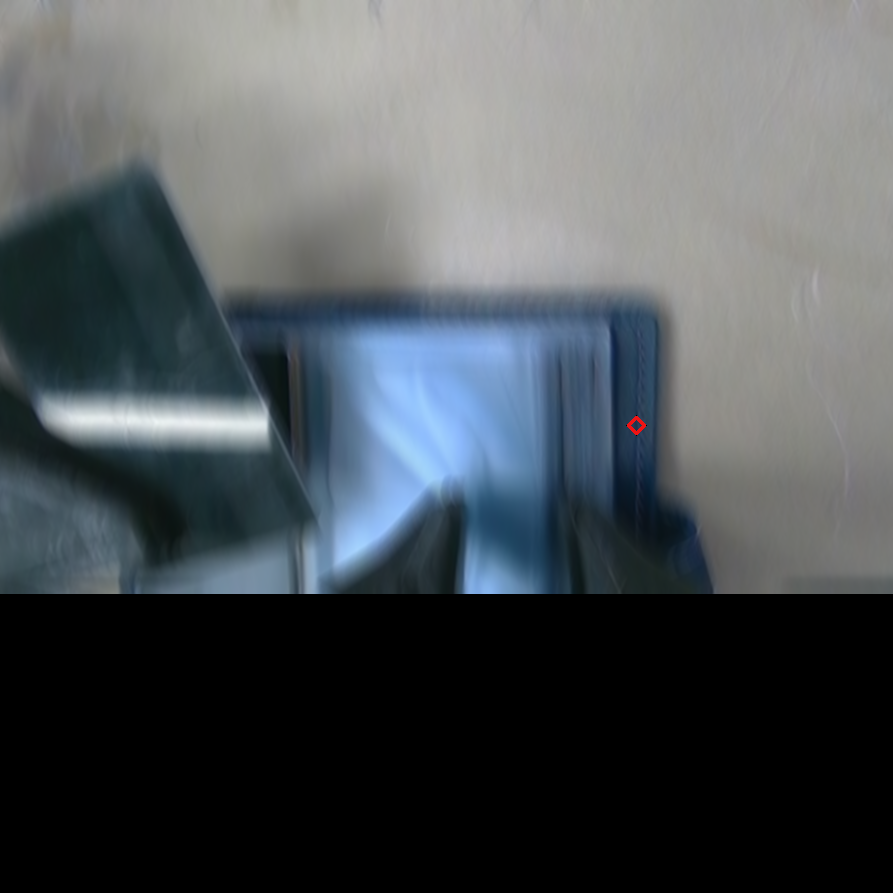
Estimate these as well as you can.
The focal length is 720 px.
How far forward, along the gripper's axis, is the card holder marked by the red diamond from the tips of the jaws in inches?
0.8 inches or so.
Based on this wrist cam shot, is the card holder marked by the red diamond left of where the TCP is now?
no
